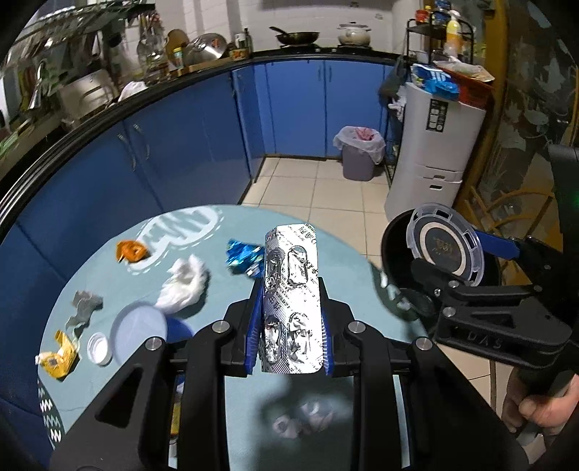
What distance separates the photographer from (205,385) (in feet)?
0.157

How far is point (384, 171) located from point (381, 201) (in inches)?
13.93

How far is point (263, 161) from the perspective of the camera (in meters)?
1.624

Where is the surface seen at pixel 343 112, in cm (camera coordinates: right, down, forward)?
(35.5, -79.2, 128.0)

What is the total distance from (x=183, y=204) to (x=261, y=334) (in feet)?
2.555

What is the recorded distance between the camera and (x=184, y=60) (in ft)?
3.416

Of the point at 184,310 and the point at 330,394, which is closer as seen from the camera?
the point at 330,394

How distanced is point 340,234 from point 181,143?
2.688 feet

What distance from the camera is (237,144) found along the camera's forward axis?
1.156 metres

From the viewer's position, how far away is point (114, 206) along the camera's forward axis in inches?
17.30

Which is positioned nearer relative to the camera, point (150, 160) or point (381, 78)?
point (150, 160)

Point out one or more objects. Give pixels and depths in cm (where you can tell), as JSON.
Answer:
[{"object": "grey scrap", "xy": [85, 304]}, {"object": "yellow wrapper", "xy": [58, 357]}, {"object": "light blue round table", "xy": [247, 404], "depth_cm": 15.1}, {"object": "white crumpled tissue", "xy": [185, 286], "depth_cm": 21.4}, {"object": "blue foil wrapper", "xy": [244, 255], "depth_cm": 24.0}, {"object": "white cap", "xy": [98, 349]}]

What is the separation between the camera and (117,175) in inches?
17.14

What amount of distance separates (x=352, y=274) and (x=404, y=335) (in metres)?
0.091

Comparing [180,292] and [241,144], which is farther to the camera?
[241,144]

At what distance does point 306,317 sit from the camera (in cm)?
9.2

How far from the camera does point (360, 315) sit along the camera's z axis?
206mm

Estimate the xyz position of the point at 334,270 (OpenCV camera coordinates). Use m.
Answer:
(0.052, 0.042, 0.247)
